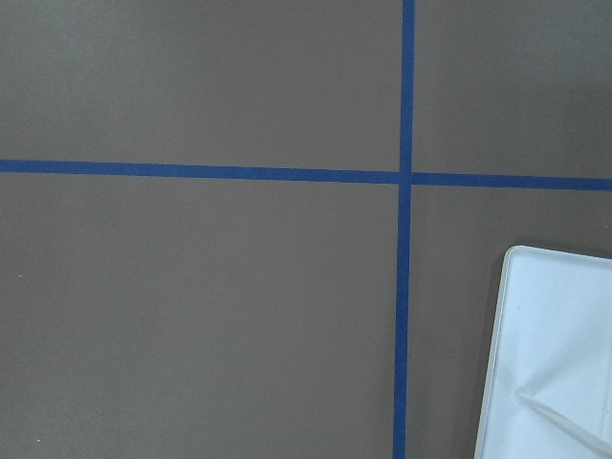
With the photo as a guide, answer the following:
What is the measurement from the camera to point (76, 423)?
35.2 cm

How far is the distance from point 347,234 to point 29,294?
0.849 feet

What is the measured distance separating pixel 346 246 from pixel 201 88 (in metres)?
0.173

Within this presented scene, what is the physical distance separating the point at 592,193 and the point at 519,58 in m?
0.126

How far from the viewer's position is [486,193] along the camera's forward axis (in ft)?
1.186

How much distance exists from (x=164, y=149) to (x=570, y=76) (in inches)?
13.26

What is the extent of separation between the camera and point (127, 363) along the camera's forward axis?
1.161 ft

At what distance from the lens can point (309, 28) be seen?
14.25 inches

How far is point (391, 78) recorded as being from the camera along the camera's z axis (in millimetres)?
362

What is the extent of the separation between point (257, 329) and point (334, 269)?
0.256 ft

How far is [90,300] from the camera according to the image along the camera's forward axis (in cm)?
35.4

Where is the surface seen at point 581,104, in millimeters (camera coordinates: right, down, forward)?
(226, -105, 364)

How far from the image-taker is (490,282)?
14.17 inches

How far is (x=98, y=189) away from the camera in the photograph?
1.169 ft

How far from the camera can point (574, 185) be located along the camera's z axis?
0.363 meters

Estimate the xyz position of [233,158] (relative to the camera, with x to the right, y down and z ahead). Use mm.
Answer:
(-59, -60, 359)

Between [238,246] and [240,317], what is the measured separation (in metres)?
0.057

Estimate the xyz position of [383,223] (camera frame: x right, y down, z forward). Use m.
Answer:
(0.063, -0.007, 0.360)
